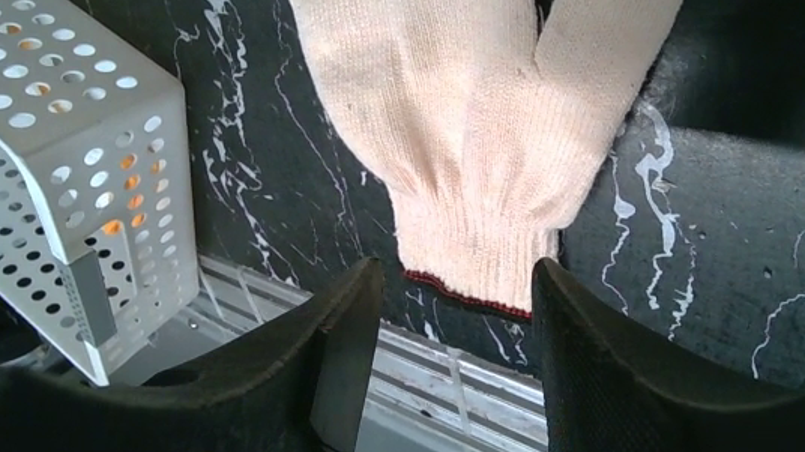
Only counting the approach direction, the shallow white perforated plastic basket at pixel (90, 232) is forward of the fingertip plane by 8.3 cm.
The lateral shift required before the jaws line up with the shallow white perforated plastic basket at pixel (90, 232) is 17.6 cm left.
